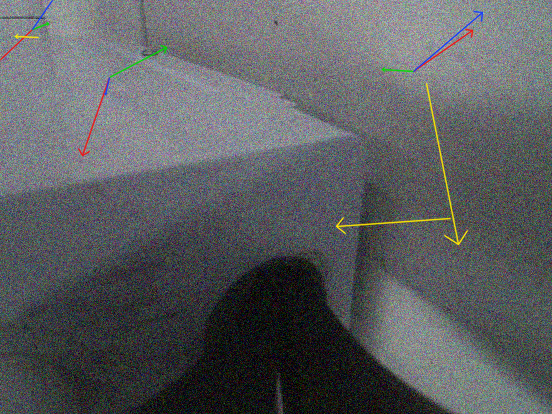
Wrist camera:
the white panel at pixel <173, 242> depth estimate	87mm
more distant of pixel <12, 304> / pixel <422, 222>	pixel <422, 222>
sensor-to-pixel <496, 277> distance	104mm
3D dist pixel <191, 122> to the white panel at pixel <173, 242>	36mm
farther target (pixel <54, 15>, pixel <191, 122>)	pixel <54, 15>
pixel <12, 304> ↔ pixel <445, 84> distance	103mm
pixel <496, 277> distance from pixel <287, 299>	50mm
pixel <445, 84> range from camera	106mm
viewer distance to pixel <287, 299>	98mm
